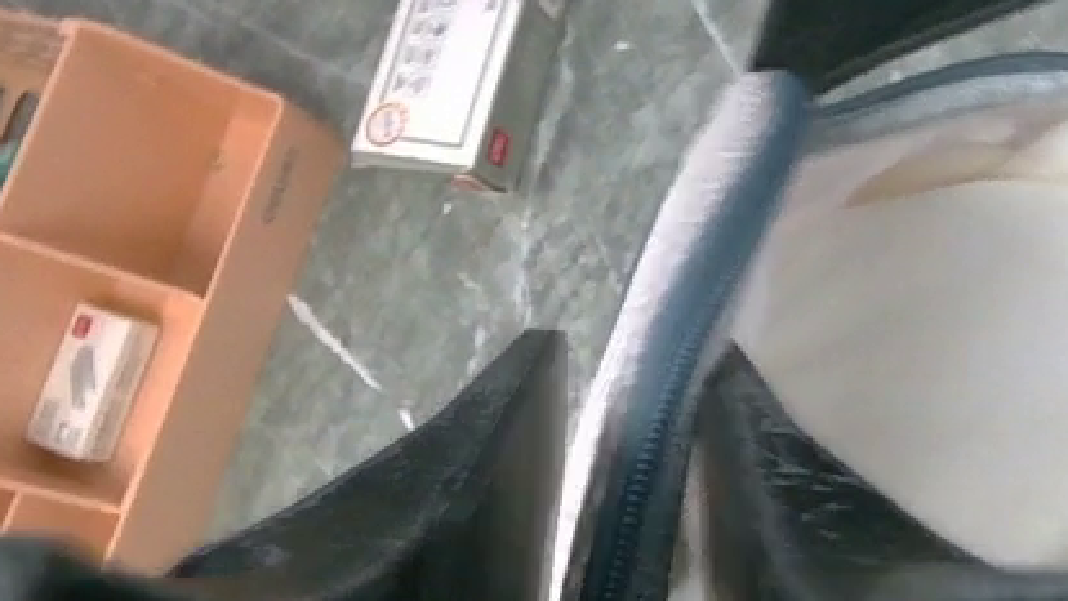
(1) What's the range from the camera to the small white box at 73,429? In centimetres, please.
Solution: about 41.0 cm
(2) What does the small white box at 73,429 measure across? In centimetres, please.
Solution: about 3.3 cm
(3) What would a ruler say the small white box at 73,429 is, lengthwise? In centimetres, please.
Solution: about 5.4 cm
